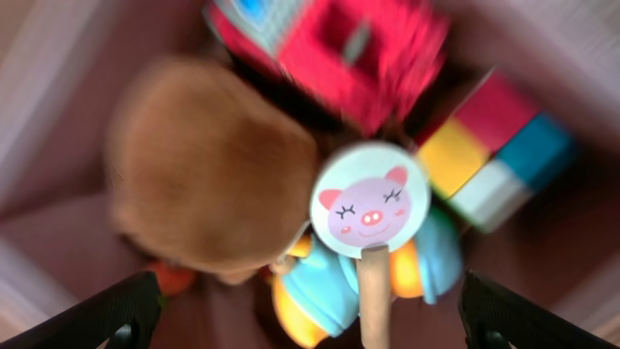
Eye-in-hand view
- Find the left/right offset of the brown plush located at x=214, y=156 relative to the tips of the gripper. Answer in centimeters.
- Left: 3.2 centimeters
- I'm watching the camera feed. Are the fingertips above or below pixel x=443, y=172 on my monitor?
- Below
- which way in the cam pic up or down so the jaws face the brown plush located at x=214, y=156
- Up
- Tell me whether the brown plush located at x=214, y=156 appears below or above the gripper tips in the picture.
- Above
